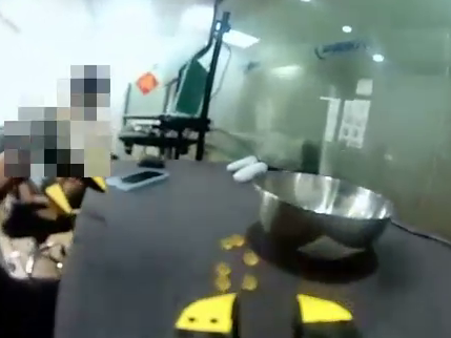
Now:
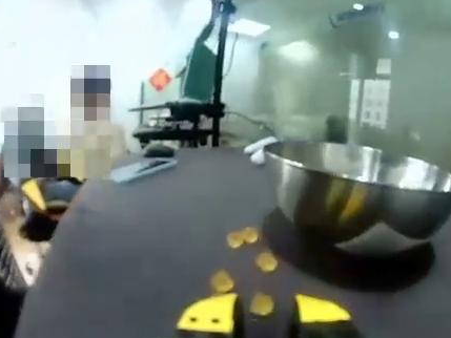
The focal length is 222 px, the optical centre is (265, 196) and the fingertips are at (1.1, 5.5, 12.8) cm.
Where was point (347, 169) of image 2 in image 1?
[311, 196]
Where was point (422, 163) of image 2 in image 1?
[369, 192]
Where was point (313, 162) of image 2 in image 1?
[286, 190]
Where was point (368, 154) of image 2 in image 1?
[328, 184]
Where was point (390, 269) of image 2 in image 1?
[338, 268]
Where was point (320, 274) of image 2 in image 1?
[289, 269]
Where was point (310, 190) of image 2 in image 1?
[281, 212]
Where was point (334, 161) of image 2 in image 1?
[302, 188]
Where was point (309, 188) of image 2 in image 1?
[280, 211]
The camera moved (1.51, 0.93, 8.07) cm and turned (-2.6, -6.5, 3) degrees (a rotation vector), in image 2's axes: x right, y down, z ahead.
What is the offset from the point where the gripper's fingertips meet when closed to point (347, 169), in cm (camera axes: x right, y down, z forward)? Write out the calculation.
Same point in image 1: (311, 196)
Lens distortion: too large to triangulate
Depth: about 26.3 cm
Right of the camera: about 10.2 cm
Down from the camera: about -3.3 cm
From the fingertips = (right, down, depth) - fingertips = (10.2, -3.3, 26.3) - (1.1, 5.5, 12.8) = (9.1, -8.8, 13.5) cm
If I closed now, would that point be between the fingertips? no
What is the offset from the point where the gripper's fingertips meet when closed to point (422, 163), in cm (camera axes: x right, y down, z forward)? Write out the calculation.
Same point in image 1: (369, 192)
Lens distortion: too large to triangulate
Depth: about 21.5 cm
Right of the camera: about 18.6 cm
Down from the camera: about -3.9 cm
From the fingertips = (right, down, depth) - fingertips = (18.6, -3.9, 21.5) - (1.1, 5.5, 12.8) = (17.5, -9.4, 8.7) cm
If I closed now, would that point be between the fingertips? no
